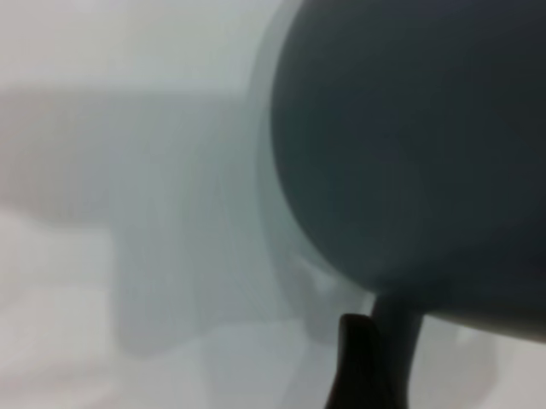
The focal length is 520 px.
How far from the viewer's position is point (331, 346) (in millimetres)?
157

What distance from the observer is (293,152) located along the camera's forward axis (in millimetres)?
150

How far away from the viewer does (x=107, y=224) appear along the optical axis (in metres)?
0.125

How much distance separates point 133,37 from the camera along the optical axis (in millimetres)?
124

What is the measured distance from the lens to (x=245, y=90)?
0.452ft

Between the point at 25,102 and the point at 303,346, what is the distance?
9.7 cm

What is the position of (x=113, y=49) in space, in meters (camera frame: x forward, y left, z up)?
(0.122, 0.036, 0.037)

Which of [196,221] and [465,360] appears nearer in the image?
[196,221]

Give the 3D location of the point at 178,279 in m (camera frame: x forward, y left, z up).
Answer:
(0.134, 0.023, -0.018)

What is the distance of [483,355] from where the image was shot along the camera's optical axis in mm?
184

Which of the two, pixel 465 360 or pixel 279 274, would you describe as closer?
pixel 279 274

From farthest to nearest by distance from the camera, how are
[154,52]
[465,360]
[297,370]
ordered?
[465,360]
[297,370]
[154,52]

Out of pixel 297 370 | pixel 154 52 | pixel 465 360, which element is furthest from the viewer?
pixel 465 360

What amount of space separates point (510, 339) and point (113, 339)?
14.2 cm

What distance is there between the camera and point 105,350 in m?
0.127

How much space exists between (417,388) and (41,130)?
137mm

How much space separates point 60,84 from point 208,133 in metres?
0.036

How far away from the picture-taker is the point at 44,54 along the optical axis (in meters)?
0.117

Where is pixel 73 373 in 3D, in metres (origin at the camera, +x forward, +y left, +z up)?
(0.125, 0.046, -0.039)

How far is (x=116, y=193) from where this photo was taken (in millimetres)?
125

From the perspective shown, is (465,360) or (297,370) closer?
(297,370)

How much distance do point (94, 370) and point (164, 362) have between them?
17 millimetres
